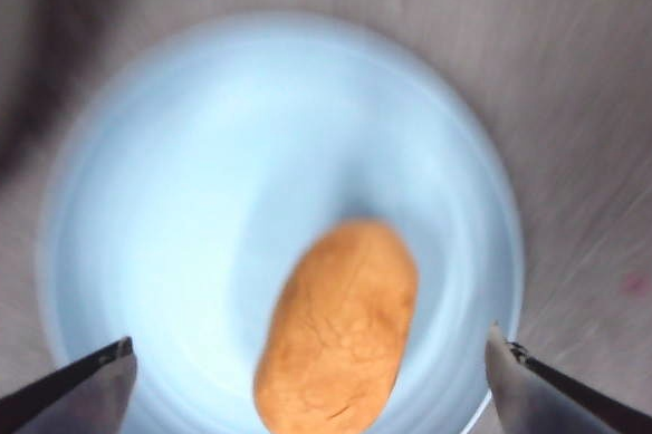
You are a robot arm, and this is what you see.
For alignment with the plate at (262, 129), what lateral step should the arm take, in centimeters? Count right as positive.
-2
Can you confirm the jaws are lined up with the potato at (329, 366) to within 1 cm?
no
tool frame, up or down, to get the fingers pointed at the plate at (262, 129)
up
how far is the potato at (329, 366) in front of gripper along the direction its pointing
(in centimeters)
3
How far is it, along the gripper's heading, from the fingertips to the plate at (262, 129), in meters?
0.12
